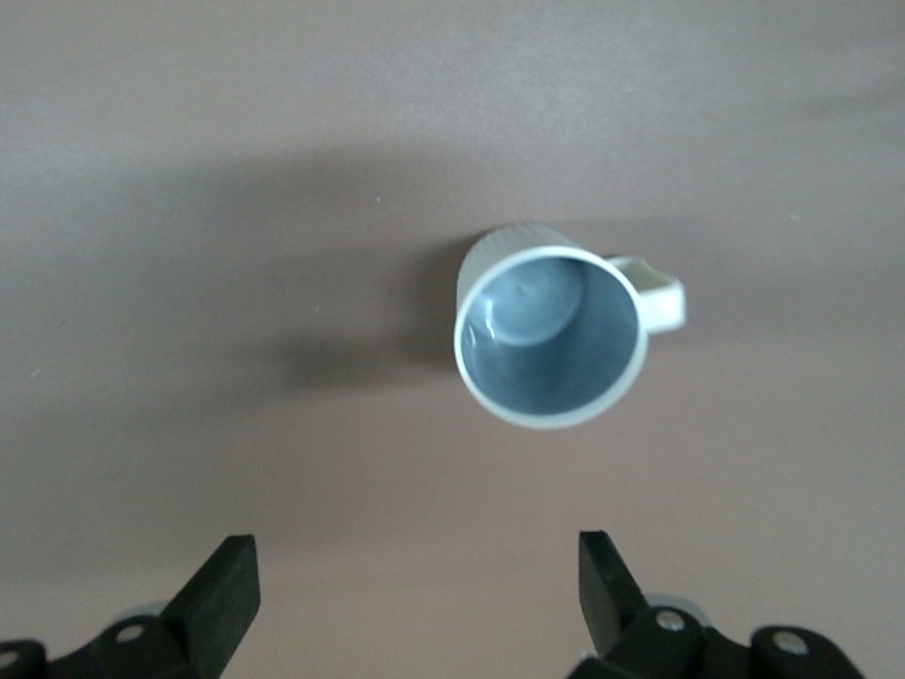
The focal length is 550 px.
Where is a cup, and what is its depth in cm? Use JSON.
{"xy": [557, 318], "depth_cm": 32.9}
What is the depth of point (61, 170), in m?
0.299
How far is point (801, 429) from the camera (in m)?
0.362
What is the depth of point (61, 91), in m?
0.286
